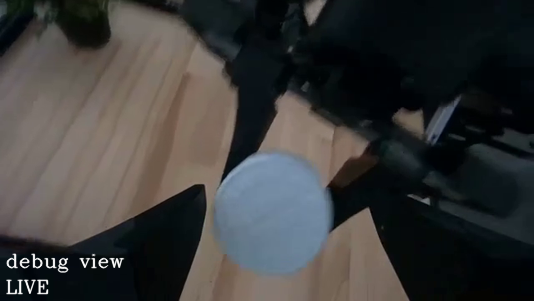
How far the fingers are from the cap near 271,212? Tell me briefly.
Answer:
The fingertips are 15 millimetres from the cap near 271,212.
